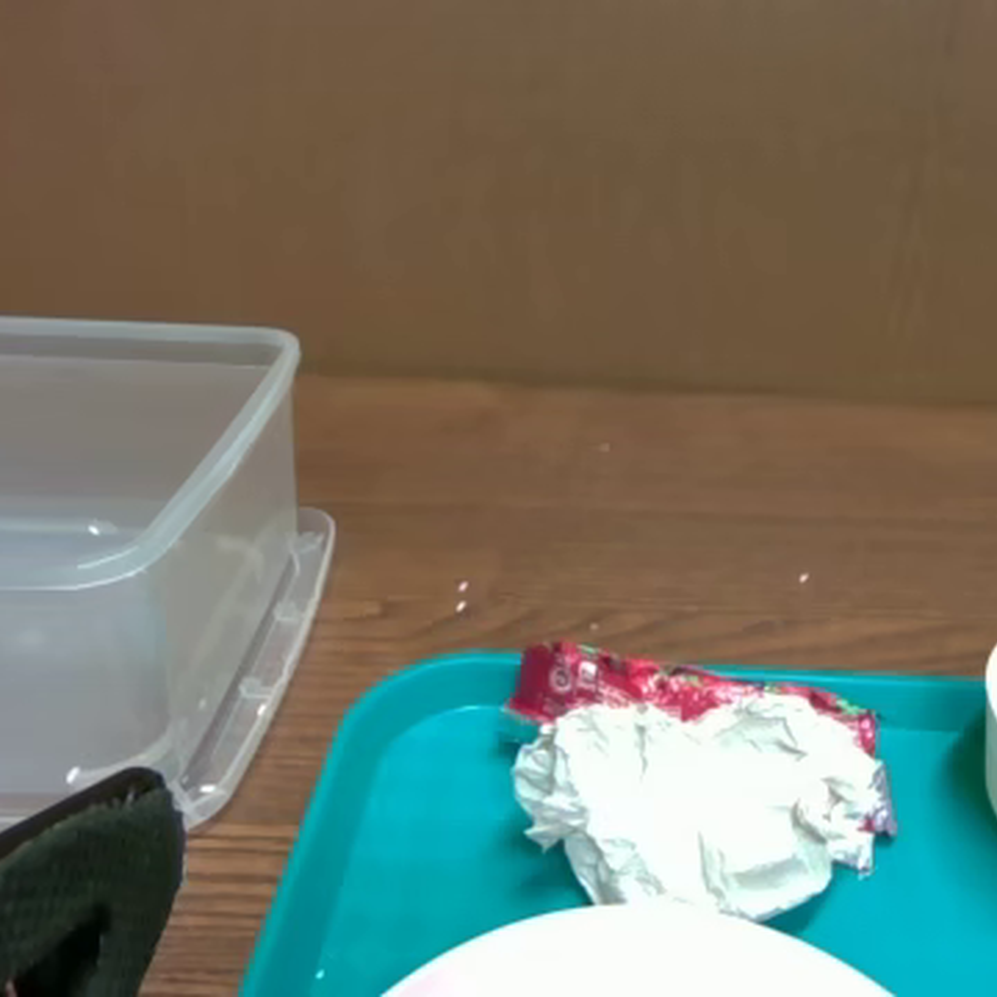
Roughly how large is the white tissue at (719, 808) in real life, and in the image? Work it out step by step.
Real size: about 10.3 cm
Endpoints: (533, 821), (878, 798)
Apparent size = sqrt((878 - 533)^2 + (821 - 798)^2) = 346 px
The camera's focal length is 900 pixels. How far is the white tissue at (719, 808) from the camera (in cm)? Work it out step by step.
Depth = focal length * real size / apparent size = 900 * 10.3 / 346 = 26.8 cm
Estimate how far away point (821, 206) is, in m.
0.55
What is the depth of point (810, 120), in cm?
52.6
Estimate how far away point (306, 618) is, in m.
0.37
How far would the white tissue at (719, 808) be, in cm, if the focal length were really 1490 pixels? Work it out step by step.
Depth = focal length * real size / apparent size = 1490 * 10.3 / 346 = 44.4 cm
